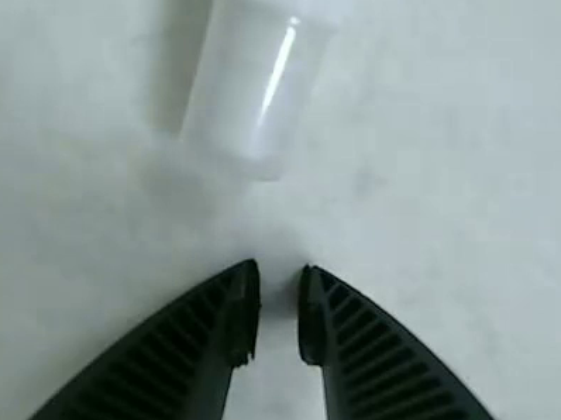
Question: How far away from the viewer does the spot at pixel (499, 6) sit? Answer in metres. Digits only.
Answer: 0.134

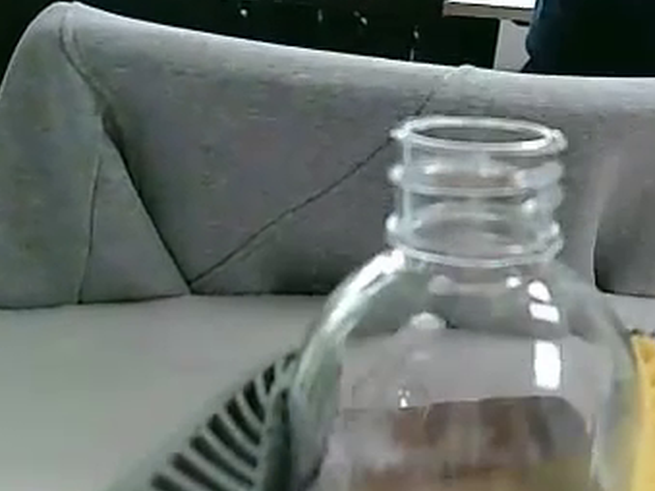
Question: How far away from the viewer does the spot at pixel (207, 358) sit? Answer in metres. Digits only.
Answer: 0.538

